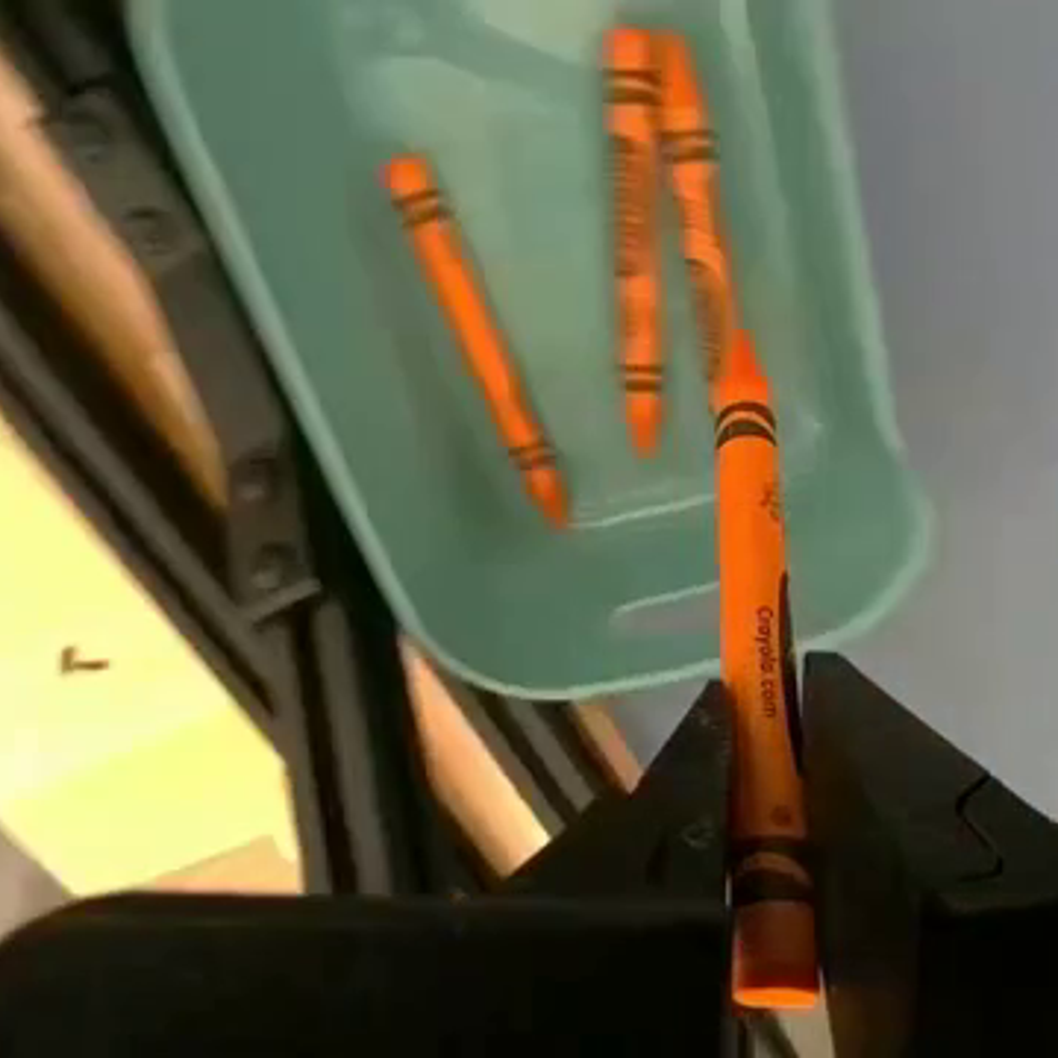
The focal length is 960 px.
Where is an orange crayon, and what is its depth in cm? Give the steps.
Location: (407, 177)
Endpoints: (398, 157), (567, 522)
Span in pixels = √((567 − 398)² + (522 − 157)²) = 402 px
Actual span ≈ 9.0 cm
Distance = focal length × actual span ÷ span in pixels = 960 × 9.0 ÷ 402 = 21.5 cm
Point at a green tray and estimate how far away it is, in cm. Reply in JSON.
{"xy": [310, 86], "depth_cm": 18.4}
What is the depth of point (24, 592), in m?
0.274
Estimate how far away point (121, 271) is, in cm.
22.5
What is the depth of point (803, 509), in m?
0.215
